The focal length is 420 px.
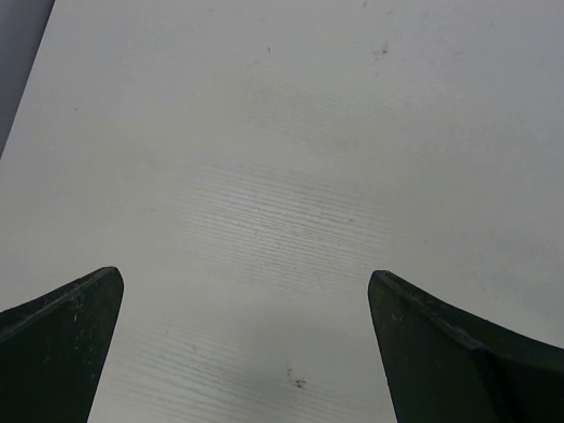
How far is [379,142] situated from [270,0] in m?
0.15

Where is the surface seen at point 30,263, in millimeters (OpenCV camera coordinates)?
(-200, 41, 322)

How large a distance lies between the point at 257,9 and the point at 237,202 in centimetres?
16.6

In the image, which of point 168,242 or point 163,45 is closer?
point 168,242

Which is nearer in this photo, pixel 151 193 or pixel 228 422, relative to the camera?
pixel 228 422

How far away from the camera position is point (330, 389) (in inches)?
12.15

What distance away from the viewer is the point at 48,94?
1.133ft

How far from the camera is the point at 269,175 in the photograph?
335 mm

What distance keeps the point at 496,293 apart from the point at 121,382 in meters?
0.29

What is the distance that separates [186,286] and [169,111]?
14.3 centimetres

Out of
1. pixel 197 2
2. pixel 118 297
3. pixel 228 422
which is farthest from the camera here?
pixel 197 2

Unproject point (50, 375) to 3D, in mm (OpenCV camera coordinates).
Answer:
(-56, 39, 96)

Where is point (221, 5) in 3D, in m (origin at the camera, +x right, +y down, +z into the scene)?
(-0.052, -0.174, 0.359)

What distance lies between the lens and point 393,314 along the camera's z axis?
0.12 m

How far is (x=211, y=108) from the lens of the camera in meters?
0.34

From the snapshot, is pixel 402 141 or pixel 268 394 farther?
pixel 402 141

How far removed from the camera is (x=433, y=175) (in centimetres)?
33.6

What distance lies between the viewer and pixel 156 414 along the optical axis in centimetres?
30.4

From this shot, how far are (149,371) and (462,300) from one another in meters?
0.24

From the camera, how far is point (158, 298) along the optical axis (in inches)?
12.53

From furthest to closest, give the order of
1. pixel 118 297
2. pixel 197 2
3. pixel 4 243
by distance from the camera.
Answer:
pixel 197 2 → pixel 4 243 → pixel 118 297

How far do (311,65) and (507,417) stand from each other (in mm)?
322

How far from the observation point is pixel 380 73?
0.35 metres
